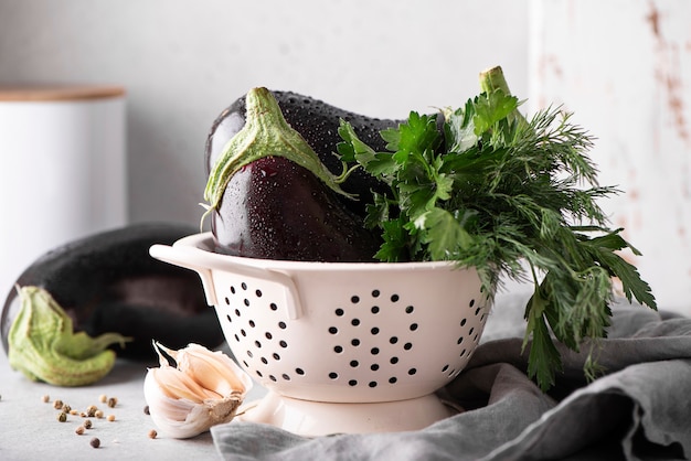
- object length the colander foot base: 4.8 in
